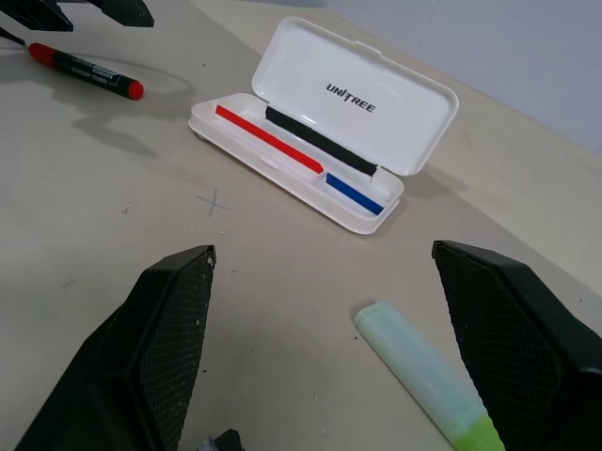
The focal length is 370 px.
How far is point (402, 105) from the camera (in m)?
0.36
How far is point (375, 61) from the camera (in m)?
0.36
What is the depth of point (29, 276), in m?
0.20
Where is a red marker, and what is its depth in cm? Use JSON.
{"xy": [85, 70], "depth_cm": 35.8}
